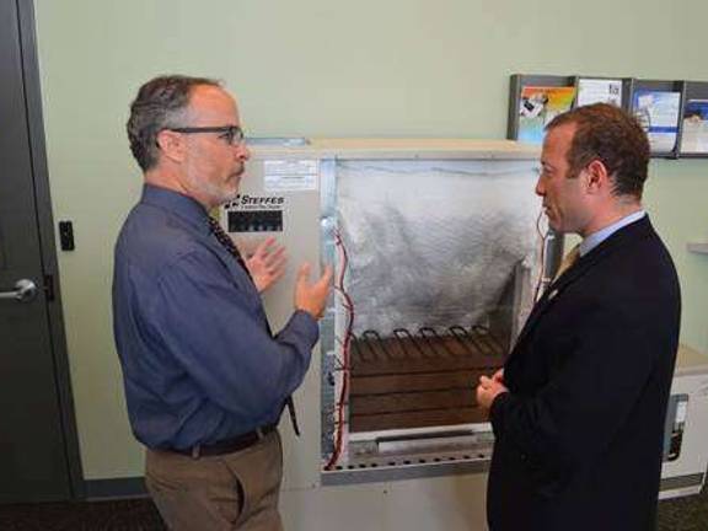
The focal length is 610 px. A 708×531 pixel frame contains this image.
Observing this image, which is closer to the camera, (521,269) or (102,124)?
(521,269)

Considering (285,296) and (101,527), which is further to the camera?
(101,527)

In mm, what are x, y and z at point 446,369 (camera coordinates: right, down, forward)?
(263, 294, 1718)

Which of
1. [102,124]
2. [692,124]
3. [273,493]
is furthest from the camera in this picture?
[692,124]

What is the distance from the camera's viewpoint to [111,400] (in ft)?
7.38

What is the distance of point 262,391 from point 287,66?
1341 millimetres

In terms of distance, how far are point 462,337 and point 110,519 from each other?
149 cm

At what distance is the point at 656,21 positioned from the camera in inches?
90.4

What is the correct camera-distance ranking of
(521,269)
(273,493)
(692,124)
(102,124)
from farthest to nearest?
(692,124)
(102,124)
(521,269)
(273,493)

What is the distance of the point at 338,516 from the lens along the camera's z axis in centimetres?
172

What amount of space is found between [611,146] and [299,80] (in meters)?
1.28

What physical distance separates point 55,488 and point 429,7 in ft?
7.35

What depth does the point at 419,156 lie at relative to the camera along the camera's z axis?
5.08 ft

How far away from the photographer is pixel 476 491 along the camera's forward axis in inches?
70.4

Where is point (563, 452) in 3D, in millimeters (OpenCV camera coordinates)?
(375, 335, 1088)

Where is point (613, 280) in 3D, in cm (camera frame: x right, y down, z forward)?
(45, 3, 106)

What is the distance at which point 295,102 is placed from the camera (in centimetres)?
211

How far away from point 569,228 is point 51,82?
5.59 ft

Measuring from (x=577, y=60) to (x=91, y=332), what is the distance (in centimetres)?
205

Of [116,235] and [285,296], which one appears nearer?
[285,296]

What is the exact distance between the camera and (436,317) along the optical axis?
5.77ft

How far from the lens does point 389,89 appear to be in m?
2.16

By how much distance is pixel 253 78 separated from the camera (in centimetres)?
207
